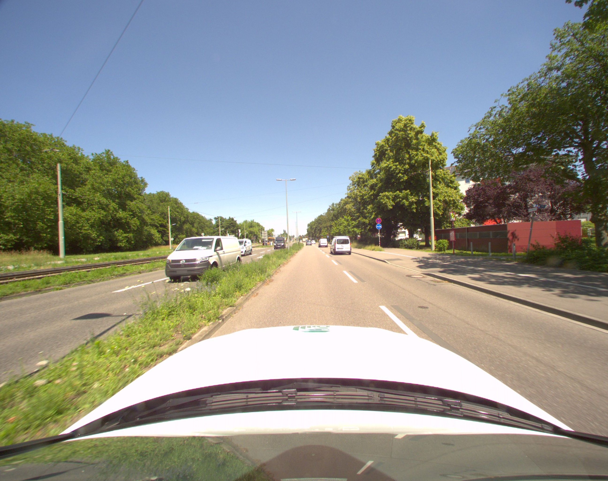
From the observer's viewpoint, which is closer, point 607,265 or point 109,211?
point 607,265

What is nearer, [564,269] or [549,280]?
[549,280]

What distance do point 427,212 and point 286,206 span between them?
18.1 meters

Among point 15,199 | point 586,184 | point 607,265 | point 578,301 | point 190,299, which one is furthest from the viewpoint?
point 15,199

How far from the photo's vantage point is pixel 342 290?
689cm

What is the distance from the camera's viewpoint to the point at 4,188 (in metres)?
29.5

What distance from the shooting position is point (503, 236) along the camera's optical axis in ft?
56.5

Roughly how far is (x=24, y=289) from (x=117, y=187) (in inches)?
1962

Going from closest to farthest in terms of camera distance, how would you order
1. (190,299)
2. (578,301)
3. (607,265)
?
1. (190,299)
2. (578,301)
3. (607,265)

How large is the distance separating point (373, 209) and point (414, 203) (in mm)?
5304

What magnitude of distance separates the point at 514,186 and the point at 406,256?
2269 cm

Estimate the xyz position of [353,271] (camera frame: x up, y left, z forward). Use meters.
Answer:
(-1.50, -2.16, 10.84)

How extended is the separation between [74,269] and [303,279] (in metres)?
10.5

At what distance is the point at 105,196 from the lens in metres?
45.7

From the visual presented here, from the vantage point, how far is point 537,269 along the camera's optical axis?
8.67 metres

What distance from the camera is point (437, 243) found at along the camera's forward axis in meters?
20.4

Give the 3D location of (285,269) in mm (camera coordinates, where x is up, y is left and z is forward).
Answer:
(-1555, 1151, 11641)

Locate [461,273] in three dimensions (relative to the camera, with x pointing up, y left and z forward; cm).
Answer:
(-129, -592, 878)

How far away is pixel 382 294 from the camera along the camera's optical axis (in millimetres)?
6193

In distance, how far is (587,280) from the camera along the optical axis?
6560 millimetres

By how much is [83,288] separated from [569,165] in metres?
21.0

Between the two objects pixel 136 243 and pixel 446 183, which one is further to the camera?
pixel 136 243

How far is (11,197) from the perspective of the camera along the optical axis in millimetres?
29314
